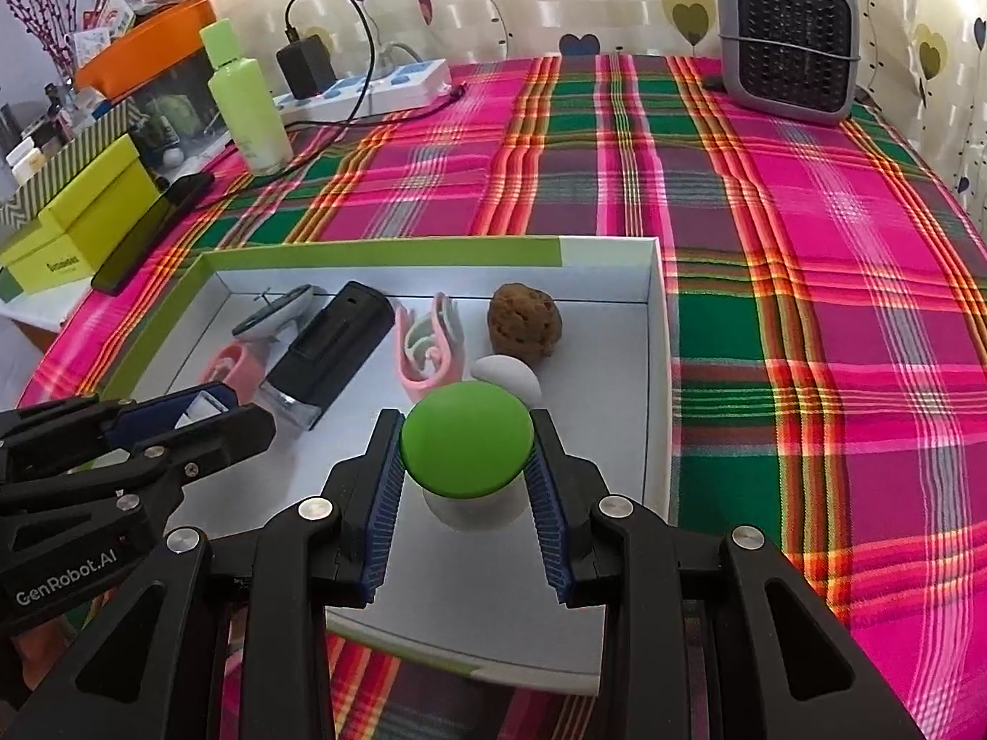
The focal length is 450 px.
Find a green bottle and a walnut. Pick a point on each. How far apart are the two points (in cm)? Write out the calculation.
Green bottle: pixel (238, 87), depth ≈ 31.3 cm
Walnut: pixel (525, 323), depth ≈ 15.3 cm
Offset in the image plane ≈ 28.7 cm
Depth offset = 31.3 - 15.3 = 16.0 cm
Distance = sqrt(offset in the image plane^2 + depth offset^2) = sqrt(28.7^2 + 16.0^2) = 32.9 cm
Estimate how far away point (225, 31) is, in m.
0.285
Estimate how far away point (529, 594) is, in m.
0.113
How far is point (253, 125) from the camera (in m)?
0.339
